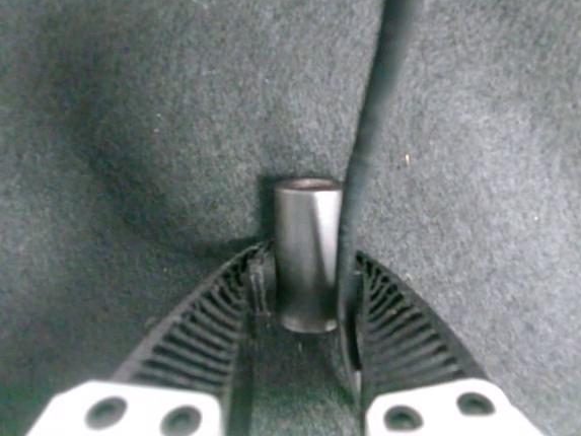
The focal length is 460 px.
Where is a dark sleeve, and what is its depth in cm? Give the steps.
Location: (307, 218)
Opposite edges: (274, 254), (336, 256)
Size in pixels = √((336 - 274)² + (256 - 254)²) = 62 px
Physical size ≈ 1.7 cm
Distance from the camera = focal length · physical size / size in pixels = 460 · 1.7 / 62 = 12.6 cm
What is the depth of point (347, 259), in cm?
12.6
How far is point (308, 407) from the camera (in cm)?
15.3
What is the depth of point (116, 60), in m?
0.140
